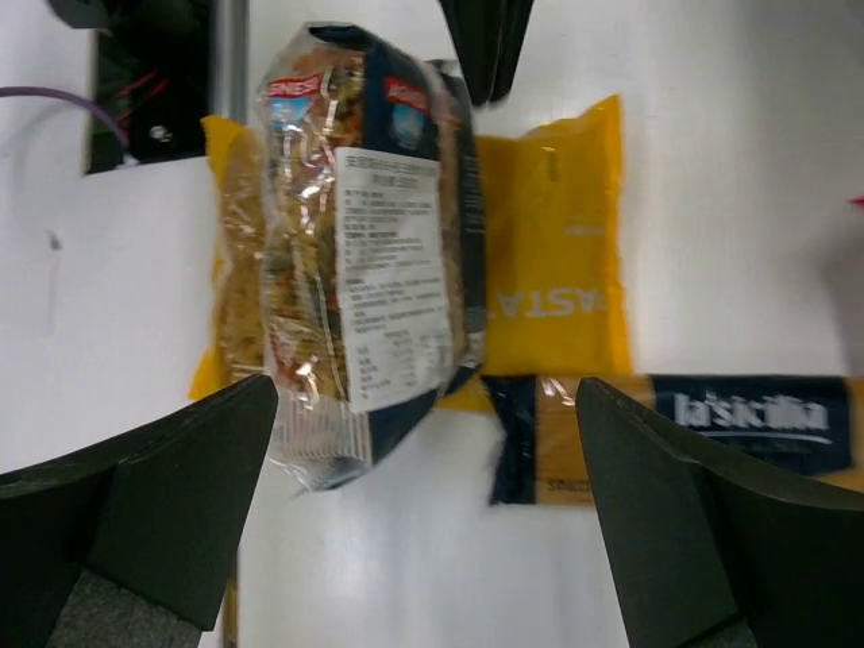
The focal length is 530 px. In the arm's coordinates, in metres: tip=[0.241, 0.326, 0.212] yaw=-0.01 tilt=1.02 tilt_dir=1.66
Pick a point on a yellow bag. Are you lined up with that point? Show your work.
Yellow bag: pixel (550, 181)
Going straight down, the gripper lands at: (483, 391)
Offset right in the picture ≈ 0.042 m
Offset up in the picture ≈ 0.117 m
Picture right, in the arm's axes = (cos(yaw), sin(yaw)) = (cos(-0.01), sin(-0.01)) = (1.000, -0.010)
Picture up, in the arm's axes = (-sin(yaw), cos(yaw)) = (0.010, 1.000)
Move = offset right × picture right + offset up × picture up = 0.042 × (1.000, -0.010) + 0.117 × (0.010, 1.000) = (0.043, 0.117) m
Target = tip + move = (0.241, 0.326) + (0.043, 0.117) = (0.284, 0.443) m
Distance to move = √(0.043² + 0.117²) = 0.125 m
Lined up (within 0.02 m)? 0.125 ≥ 0.02, so no
